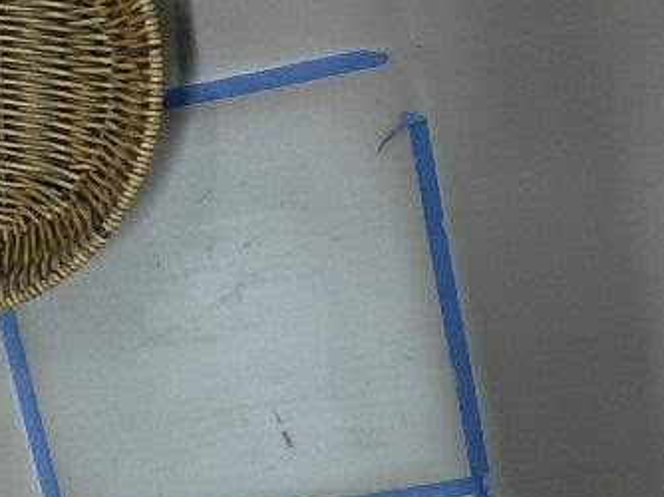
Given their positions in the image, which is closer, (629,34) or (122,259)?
(629,34)

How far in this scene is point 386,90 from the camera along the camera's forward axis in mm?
472

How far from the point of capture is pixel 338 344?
0.497m

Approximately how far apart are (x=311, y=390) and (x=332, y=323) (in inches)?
1.57

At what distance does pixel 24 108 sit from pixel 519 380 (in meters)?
0.298

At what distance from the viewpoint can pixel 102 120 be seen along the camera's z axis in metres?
0.478

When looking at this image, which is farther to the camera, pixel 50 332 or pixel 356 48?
pixel 50 332

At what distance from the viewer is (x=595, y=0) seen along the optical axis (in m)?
0.457

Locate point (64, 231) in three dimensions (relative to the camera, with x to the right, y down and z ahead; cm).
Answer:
(-13.7, -0.9, 47.5)

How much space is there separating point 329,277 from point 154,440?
0.135 metres

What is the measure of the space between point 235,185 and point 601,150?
0.626 feet

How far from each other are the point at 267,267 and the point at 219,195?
4.6 cm

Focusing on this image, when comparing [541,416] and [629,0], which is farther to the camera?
[541,416]

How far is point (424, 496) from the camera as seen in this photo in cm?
50.9

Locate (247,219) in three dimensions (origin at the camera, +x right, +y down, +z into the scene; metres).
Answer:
(-0.045, -0.015, 0.488)

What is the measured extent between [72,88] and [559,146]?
0.253 meters

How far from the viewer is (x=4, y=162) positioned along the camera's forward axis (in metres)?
0.485

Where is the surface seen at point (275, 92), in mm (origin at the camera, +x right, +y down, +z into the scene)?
(-29, -81, 475)

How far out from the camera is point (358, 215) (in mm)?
484

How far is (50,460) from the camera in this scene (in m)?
0.519

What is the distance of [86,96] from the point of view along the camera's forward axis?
1.563 ft
